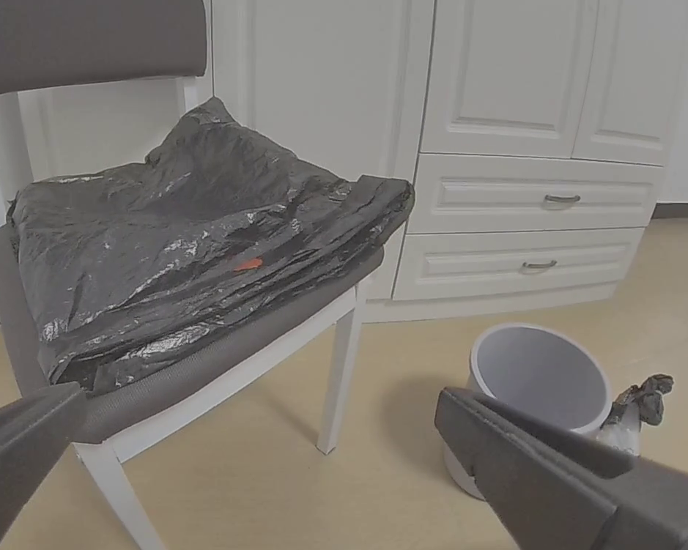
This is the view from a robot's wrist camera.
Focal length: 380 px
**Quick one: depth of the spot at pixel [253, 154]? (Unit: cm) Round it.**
Roughly 42cm from the viewpoint.

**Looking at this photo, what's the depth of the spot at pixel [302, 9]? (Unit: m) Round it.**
0.54m, roughly.

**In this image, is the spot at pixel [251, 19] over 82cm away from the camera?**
No.

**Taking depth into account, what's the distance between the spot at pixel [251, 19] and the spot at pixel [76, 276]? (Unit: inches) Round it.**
About 20in, straight-line.

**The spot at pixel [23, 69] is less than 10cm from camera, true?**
No.

